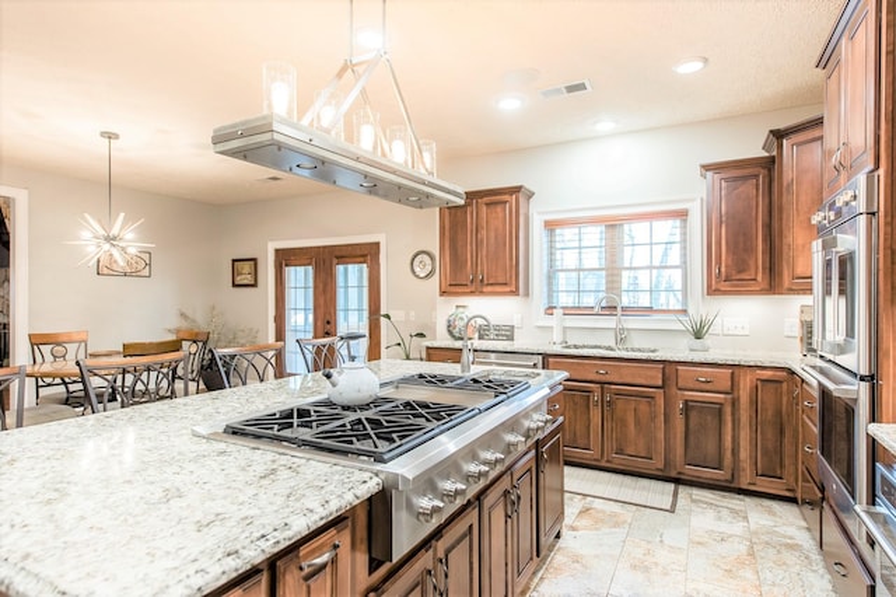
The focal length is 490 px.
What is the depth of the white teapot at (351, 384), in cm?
175.7
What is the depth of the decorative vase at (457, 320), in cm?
472.7
